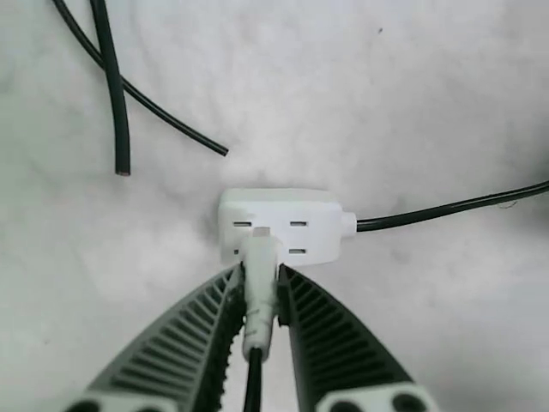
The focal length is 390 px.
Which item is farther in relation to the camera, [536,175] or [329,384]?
[536,175]

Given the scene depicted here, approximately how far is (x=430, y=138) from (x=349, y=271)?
69mm

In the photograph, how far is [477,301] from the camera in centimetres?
18.7

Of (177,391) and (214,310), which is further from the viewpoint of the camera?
(214,310)

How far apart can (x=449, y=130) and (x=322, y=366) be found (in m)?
0.12

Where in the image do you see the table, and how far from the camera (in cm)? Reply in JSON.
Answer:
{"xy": [429, 85], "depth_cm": 15.5}

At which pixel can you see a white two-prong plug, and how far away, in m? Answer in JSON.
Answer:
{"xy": [257, 257], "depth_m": 0.129}

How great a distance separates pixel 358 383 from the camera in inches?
3.17

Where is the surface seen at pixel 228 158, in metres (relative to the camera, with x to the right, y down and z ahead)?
(-0.020, -0.022, 0.167)

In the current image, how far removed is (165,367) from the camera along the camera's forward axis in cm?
8.5

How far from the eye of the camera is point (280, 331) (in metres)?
0.20

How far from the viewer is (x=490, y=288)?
0.18m

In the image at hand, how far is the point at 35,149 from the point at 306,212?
0.392ft

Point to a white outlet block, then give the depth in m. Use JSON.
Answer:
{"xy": [304, 220], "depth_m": 0.162}

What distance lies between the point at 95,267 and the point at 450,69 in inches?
7.02

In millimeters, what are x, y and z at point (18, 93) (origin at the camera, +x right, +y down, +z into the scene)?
(-106, -48, 160)

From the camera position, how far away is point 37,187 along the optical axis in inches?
6.81

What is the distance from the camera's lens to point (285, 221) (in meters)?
0.16

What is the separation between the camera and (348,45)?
151 mm
